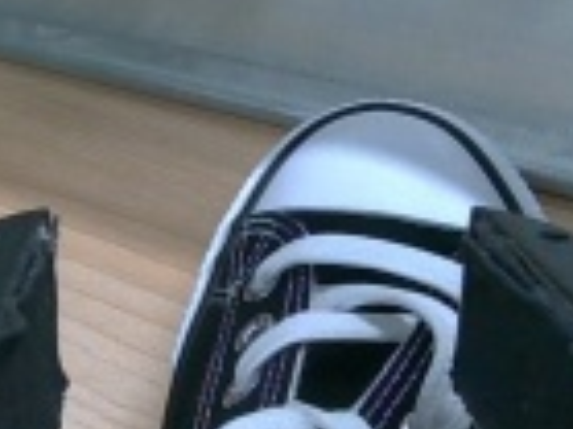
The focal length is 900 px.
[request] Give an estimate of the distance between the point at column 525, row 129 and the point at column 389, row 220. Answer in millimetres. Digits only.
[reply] 101
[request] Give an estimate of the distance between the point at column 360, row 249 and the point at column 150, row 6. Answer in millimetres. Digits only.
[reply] 202
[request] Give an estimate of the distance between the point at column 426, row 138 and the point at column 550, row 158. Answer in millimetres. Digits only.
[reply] 66
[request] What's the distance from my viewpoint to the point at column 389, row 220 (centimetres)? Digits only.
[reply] 19.7
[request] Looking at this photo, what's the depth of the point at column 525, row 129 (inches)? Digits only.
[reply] 11.1
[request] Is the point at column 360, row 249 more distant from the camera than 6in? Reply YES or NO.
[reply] YES
